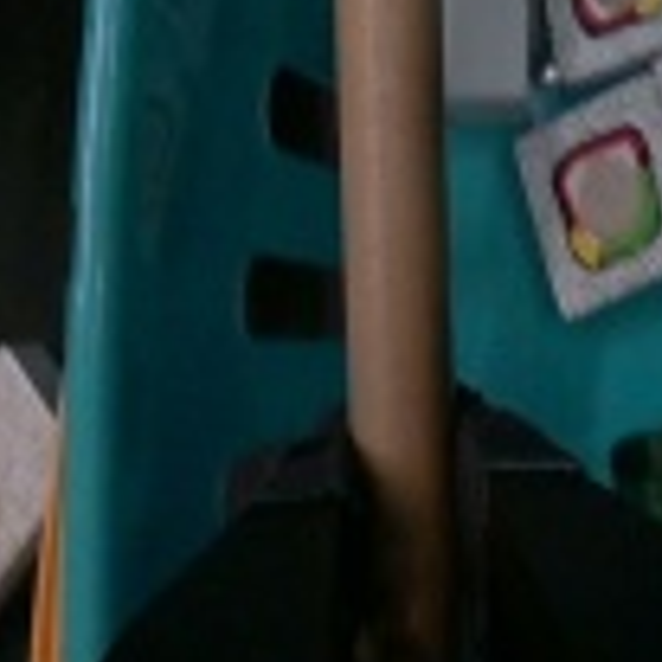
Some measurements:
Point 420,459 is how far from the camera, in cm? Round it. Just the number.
12

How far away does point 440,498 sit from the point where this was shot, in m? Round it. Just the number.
0.13

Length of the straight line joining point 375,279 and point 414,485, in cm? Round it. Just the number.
2

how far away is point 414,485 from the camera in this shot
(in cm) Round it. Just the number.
12

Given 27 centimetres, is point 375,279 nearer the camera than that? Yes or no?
yes

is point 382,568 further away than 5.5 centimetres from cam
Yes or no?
yes

